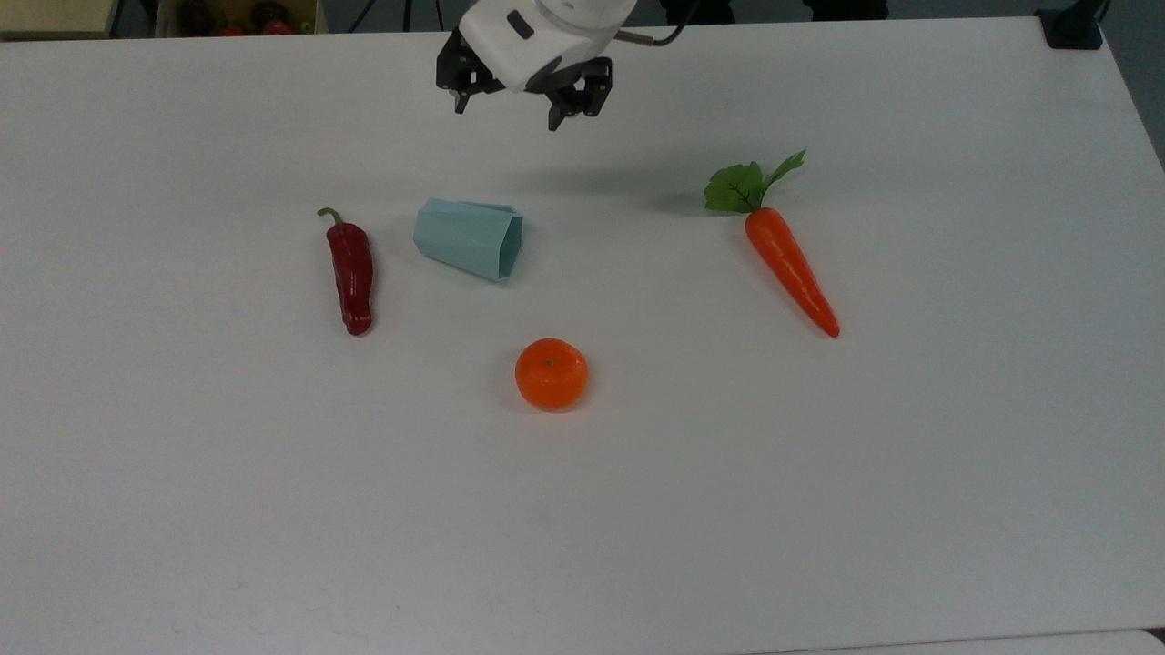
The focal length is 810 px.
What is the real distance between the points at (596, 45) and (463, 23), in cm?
10.1
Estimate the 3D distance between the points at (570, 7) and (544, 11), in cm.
2.2
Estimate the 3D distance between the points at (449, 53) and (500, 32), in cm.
13.1
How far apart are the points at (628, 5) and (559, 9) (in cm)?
5.1
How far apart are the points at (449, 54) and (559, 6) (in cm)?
16.1
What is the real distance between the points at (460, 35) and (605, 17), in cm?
15.6
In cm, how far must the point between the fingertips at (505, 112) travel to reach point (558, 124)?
5.3
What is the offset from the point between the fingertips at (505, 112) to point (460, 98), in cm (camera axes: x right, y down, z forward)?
-3.7, -0.1, -4.5
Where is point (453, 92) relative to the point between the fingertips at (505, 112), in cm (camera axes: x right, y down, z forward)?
-4.4, -0.7, -4.2
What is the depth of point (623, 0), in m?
0.569
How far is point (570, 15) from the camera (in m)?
0.572
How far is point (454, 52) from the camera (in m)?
0.680
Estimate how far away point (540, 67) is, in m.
0.588
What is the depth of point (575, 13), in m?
0.569
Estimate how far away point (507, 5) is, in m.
0.580
